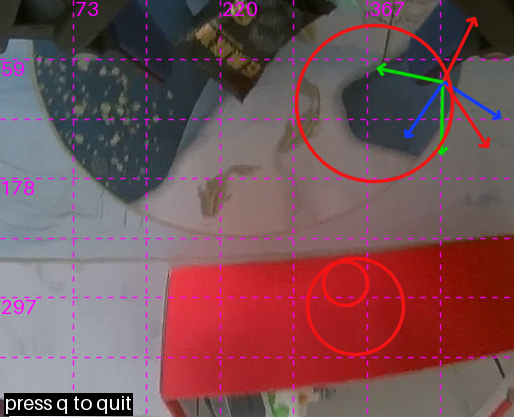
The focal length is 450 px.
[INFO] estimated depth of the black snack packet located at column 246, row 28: 185 mm
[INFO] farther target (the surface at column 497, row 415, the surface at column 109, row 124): the surface at column 497, row 415
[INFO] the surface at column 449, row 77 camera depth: 239 mm
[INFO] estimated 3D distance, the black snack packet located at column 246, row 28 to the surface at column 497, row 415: 396 mm
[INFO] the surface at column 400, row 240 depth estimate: 328 mm
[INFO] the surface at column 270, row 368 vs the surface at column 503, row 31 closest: the surface at column 503, row 31
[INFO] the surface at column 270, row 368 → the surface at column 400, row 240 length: 142 mm
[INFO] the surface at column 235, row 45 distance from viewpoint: 191 mm
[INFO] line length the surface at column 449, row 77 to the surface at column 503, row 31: 184 mm
